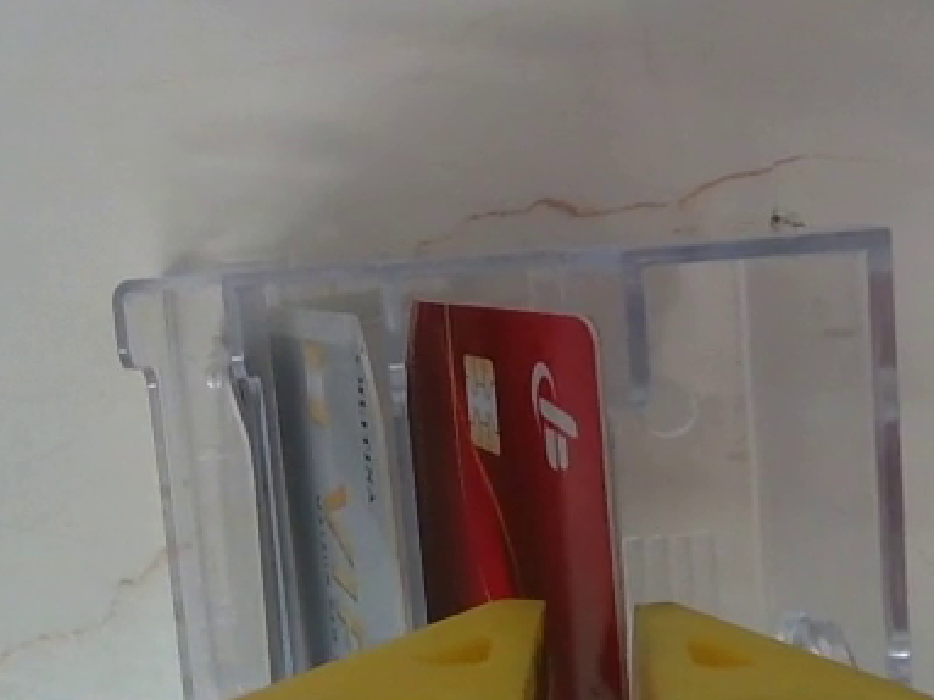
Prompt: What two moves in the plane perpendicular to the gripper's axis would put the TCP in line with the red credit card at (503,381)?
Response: left 0.9 centimeters, up 2.0 centimeters

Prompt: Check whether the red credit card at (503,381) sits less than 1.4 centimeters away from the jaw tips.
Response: no

